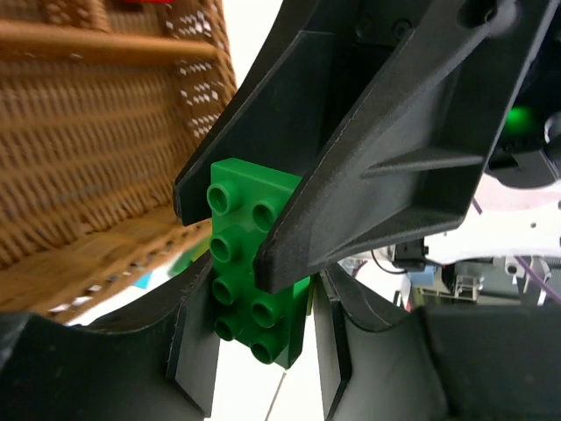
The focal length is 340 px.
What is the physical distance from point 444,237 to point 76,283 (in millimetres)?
486

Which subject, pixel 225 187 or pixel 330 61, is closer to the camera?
pixel 225 187

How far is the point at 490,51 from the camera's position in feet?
0.297

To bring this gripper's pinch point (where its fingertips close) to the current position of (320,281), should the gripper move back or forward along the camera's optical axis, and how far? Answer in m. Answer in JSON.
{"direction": "back", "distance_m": 0.043}

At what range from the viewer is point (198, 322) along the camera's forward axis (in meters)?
0.095

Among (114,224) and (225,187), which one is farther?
(114,224)

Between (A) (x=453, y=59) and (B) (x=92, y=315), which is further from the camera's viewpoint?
(B) (x=92, y=315)

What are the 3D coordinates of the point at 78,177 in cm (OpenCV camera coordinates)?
(-13.2, -2.1, 21.9)

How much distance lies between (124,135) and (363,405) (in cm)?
24.2

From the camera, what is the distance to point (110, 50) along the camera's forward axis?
18.8cm

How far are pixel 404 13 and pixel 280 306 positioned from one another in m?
0.102

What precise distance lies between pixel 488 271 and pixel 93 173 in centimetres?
619.2

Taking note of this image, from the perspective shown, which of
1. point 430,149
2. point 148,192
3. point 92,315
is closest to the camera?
point 430,149

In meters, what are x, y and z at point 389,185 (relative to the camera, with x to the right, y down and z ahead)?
(0.029, -0.007, 0.094)

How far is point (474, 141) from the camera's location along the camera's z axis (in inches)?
3.96

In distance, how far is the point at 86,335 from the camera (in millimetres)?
43

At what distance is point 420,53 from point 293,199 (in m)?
0.044

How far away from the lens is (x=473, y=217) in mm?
477

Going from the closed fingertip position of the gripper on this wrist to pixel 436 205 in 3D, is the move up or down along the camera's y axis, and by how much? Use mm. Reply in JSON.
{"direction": "up", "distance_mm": 20}

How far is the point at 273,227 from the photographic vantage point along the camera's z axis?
0.254 ft

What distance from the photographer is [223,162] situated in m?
0.099

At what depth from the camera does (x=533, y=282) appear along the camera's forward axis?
851 millimetres

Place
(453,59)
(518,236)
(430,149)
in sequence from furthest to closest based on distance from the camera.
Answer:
(518,236) → (430,149) → (453,59)

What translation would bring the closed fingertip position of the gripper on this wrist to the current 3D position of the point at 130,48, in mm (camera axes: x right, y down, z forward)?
(-79, -109, 41)

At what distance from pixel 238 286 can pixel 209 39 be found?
21.2 centimetres

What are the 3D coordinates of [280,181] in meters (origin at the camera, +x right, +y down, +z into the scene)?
(-0.001, -0.008, 0.091)

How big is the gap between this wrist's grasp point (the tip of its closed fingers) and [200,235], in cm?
10.5
